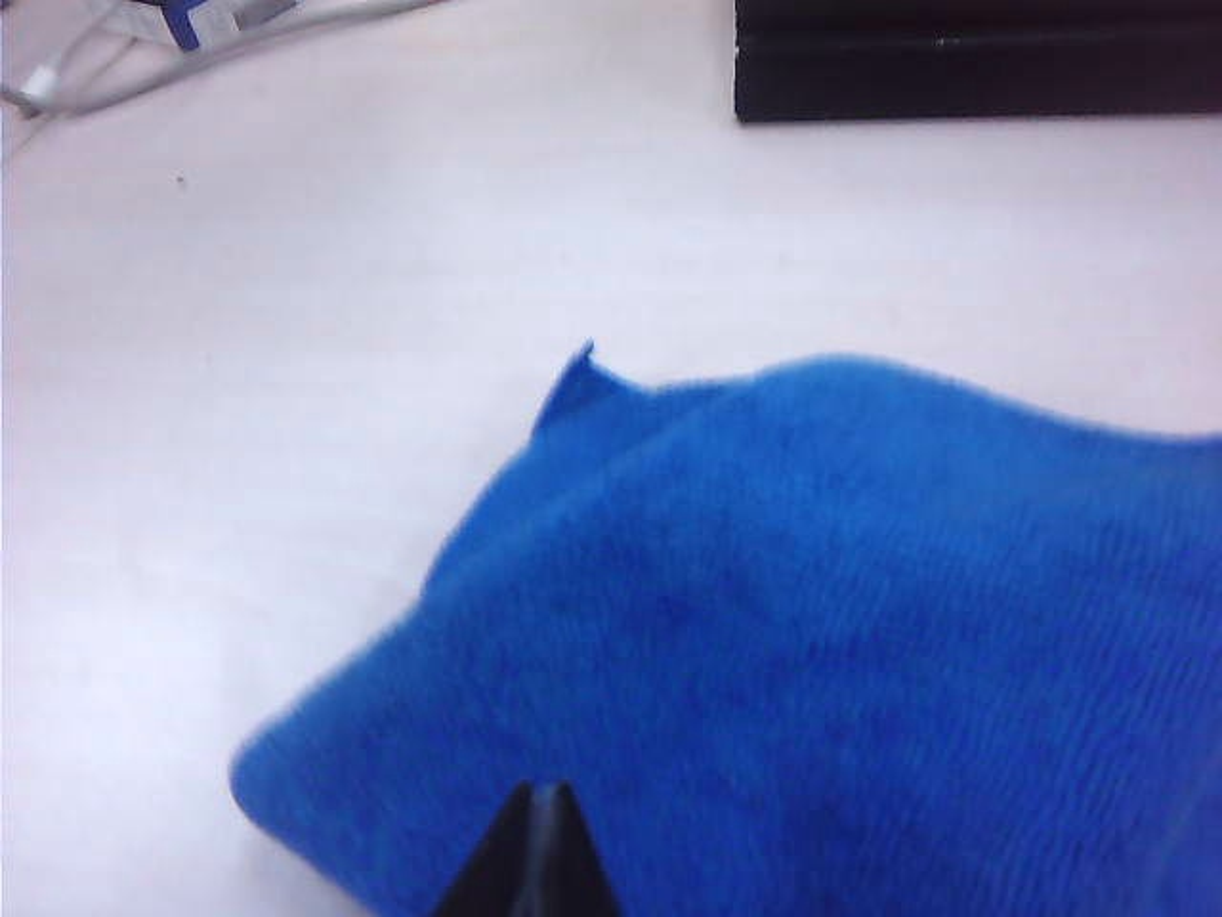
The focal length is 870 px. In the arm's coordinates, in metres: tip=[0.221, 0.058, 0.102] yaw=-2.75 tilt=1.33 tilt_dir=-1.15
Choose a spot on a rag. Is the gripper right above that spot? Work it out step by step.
Rag: pixel (821, 612)
Going straight down, the gripper lands: below the image
Error right in the image ~ 0.036 m
Error up in the image ~ 0.035 m
Image right, in the arm's axes = (cos(yaw), sin(yaw)) = (cos(-2.75), sin(-2.75)) = (-0.924, -0.382)
Image up, in the arm's axes = (-sin(yaw), cos(yaw)) = (0.382, -0.924)
Move = error right * image right + error up * image up = 0.036 * (-0.924, -0.382) + 0.035 * (0.382, -0.924) = (-0.020, -0.046) m
Target = tip + move = (0.221, 0.058) + (-0.020, -0.046) = (0.201, 0.012) m
Distance to move = sqrt((-0.020)**2 + (-0.046)**2) = 0.050 m
Lined up (within 0.02 m)? 0.050 >= 0.02, so no
